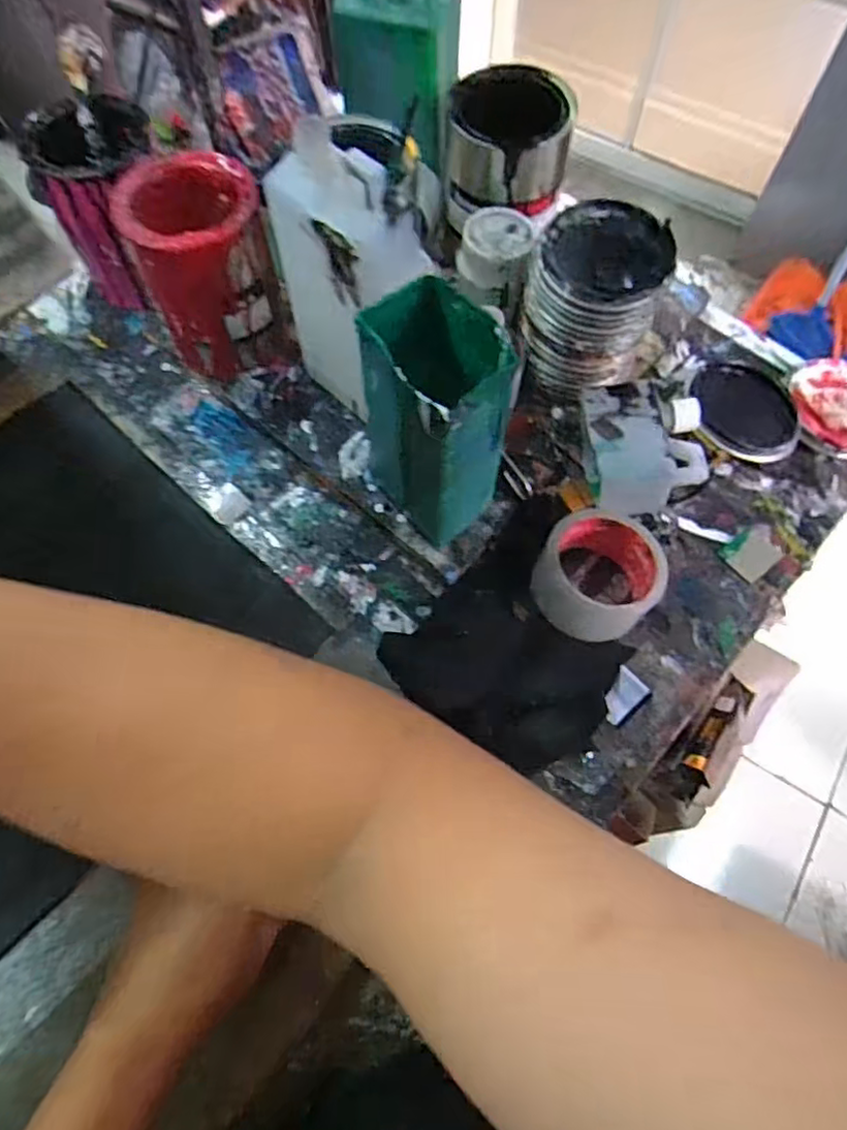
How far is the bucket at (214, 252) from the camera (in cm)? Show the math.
Edges: (155, 155), (229, 383)
Real span ≈ 20.9 cm
Apparent span = √((229 − 155)² + (383 − 155)²) = 240 px
Focal length ≈ 650 px
Distance from the camera = focal length × real span ÷ apparent span = 650 × 20.9 ÷ 240 = 56.6 cm
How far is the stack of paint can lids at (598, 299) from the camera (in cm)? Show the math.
Edges: (630, 204), (547, 395)
Real span ≈ 17.2 cm
Apparent span = √((630 − 547)² + (395 − 204)²) = 208 px
Distance from the camera = focal length × real span ÷ apparent span = 650 × 17.2 ÷ 208 = 53.8 cm
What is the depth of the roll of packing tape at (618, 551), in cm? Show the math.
Edges: (530, 576), (668, 575)
Real span ≈ 10.7 cm
Apparent span = √((668 − 530)² + (576 − 575)²) = 138 px
Distance from the camera = focal length × real span ÷ apparent span = 650 × 10.7 ÷ 138 = 50.4 cm
